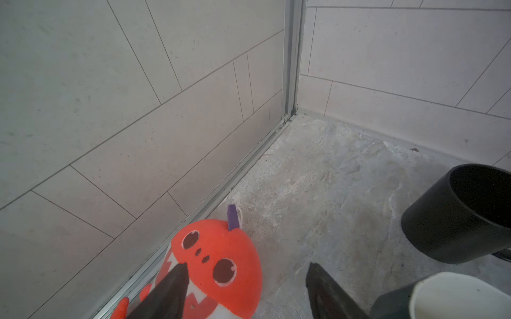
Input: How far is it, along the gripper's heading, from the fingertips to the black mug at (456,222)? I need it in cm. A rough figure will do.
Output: 9
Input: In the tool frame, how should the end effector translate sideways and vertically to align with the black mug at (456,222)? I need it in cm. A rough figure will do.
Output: 23 right; 5 down
